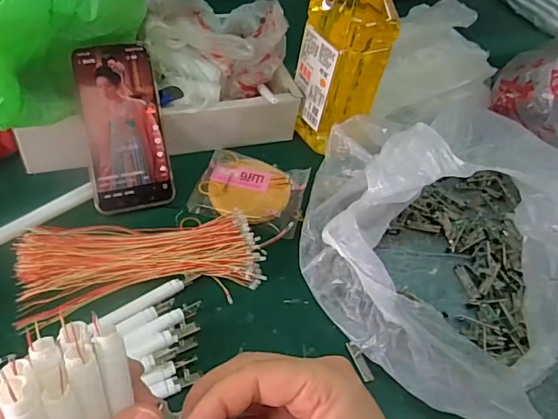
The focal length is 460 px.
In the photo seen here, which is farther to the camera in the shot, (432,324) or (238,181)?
(238,181)

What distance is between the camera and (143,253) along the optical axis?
403mm

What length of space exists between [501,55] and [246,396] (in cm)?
74.5

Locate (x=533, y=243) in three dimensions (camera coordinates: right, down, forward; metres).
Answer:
(0.231, 0.030, 0.450)

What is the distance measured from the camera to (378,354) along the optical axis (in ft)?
1.245

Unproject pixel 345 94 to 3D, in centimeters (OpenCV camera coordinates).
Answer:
(6.7, -12.2, 48.0)

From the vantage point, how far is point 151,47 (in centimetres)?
46.3

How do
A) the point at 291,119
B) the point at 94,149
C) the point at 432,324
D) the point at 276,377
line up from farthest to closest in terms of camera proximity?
the point at 291,119 → the point at 94,149 → the point at 432,324 → the point at 276,377

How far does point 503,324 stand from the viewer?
16.87 inches

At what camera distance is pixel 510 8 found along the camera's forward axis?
0.927 meters

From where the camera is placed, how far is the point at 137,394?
7.97 inches

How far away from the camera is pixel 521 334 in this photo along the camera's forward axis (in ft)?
1.373

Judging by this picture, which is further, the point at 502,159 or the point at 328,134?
the point at 328,134

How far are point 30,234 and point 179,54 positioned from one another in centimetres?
23.1

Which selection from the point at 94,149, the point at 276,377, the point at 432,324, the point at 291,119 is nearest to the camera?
the point at 276,377

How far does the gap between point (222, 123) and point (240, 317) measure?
0.702ft

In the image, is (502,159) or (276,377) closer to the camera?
(276,377)

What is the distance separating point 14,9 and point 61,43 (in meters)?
0.093

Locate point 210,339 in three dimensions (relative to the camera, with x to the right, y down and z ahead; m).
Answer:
(-0.057, 0.104, 0.375)

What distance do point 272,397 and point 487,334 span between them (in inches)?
10.90

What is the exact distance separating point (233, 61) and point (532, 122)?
0.356 meters

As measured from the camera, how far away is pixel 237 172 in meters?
0.491

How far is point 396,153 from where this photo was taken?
0.406 metres
